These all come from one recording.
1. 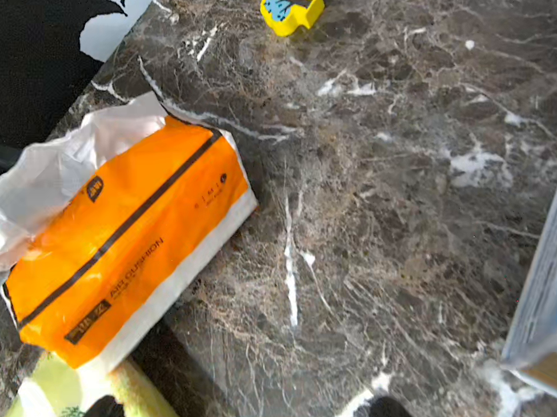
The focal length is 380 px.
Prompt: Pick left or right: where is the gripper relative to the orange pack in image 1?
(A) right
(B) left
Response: (A)

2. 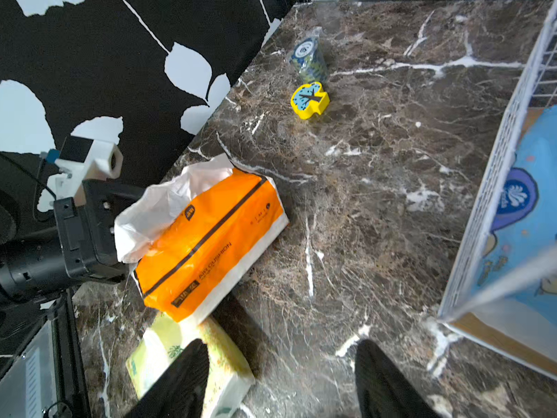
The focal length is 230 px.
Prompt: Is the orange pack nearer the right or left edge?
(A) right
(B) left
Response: (B)

